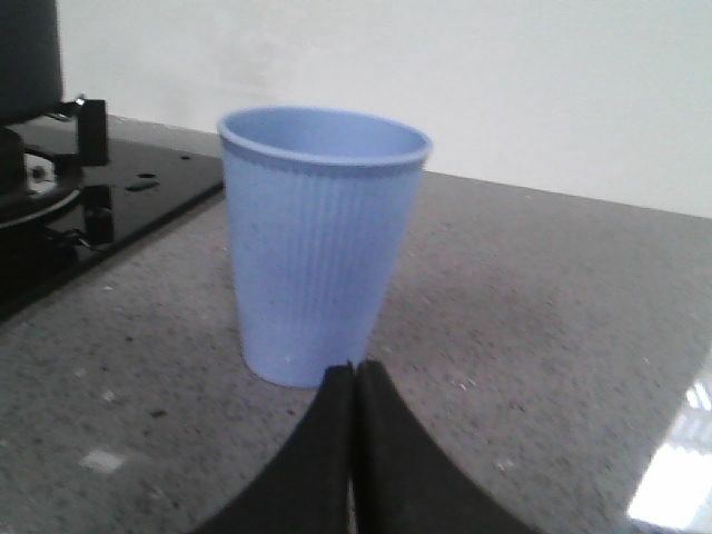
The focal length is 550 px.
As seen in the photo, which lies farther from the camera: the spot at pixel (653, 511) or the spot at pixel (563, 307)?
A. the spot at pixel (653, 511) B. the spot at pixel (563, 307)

B. the spot at pixel (563, 307)

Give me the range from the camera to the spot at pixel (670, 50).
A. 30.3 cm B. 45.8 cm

B. 45.8 cm

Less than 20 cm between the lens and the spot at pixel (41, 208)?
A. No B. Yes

A. No

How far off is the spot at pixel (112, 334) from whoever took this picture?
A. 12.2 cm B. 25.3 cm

B. 25.3 cm

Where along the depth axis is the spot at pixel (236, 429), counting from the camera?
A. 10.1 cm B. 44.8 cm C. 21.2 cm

C. 21.2 cm

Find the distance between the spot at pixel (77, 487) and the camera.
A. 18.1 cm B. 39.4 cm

A. 18.1 cm

